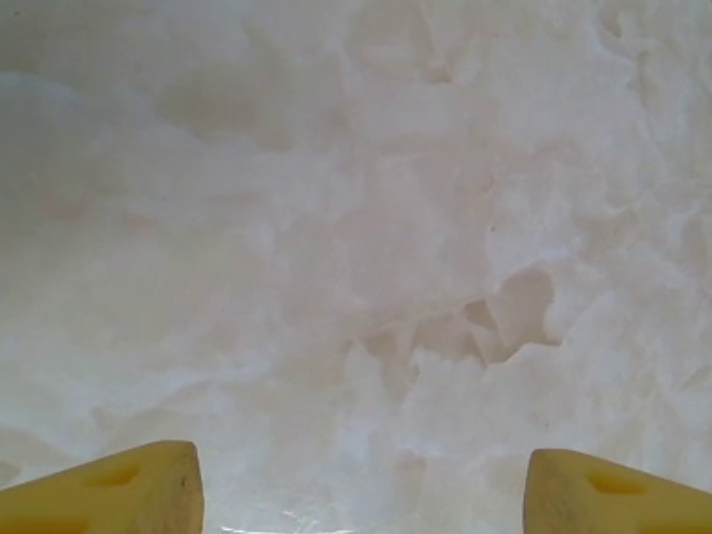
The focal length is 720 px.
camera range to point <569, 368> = 239 mm
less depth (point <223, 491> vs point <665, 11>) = Point <223, 491>
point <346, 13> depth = 179 mm
